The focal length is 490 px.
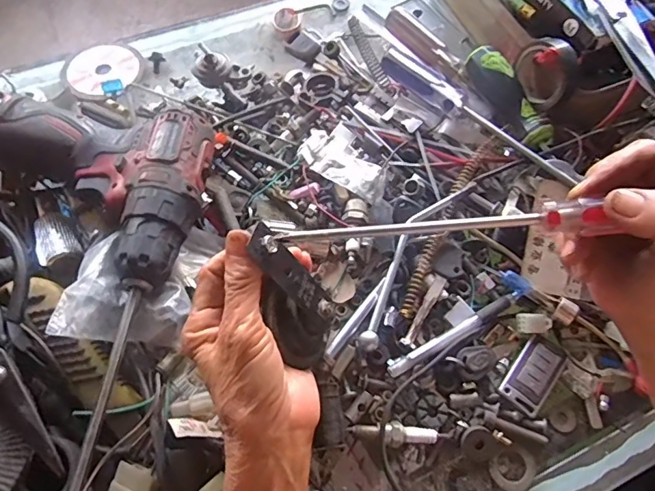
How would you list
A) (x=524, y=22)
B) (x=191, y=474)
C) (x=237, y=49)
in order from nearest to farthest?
1. (x=191, y=474)
2. (x=524, y=22)
3. (x=237, y=49)

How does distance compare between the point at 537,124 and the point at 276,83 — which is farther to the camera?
the point at 276,83

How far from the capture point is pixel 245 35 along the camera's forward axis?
0.509 metres

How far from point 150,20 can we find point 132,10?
0.093m

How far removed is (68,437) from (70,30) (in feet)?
6.325

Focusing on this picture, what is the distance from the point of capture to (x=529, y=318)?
14.68 inches

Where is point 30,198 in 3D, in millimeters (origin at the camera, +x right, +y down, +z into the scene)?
(-242, -38, 396)

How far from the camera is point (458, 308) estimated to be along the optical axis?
380 mm

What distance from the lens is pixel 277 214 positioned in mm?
413

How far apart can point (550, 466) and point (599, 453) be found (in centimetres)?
4.0

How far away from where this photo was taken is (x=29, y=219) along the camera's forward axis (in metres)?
0.384

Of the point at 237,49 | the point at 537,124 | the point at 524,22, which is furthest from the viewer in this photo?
the point at 237,49

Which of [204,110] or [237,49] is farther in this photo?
[237,49]

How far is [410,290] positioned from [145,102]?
29.7cm

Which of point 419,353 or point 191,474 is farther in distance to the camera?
point 419,353

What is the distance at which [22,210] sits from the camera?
0.390 metres

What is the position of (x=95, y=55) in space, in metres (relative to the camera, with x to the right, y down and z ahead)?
(-0.229, -0.187, 0.479)

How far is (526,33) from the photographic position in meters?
0.446

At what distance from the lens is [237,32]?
1.671 feet

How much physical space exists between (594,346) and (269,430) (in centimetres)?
27.2

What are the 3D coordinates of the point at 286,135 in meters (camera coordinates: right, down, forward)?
(-0.037, -0.100, 0.440)

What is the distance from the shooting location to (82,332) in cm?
31.6

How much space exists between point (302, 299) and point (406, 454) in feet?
0.472
